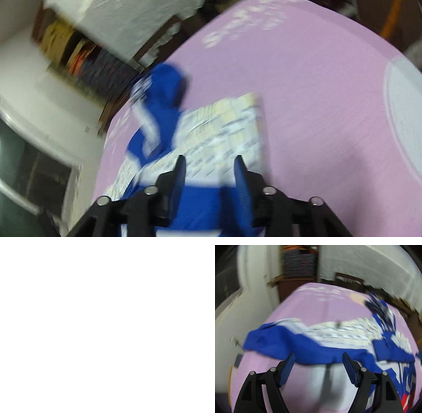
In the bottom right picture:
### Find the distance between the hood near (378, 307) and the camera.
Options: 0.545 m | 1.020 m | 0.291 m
0.291 m

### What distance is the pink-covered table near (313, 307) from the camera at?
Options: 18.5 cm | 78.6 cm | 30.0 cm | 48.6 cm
30.0 cm

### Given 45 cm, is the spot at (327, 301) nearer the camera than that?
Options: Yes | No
Yes

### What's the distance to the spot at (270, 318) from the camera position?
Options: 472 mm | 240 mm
240 mm

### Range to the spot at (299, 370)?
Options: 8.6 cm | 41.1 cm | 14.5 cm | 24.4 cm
14.5 cm

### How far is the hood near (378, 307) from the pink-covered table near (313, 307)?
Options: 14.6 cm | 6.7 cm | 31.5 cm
31.5 cm

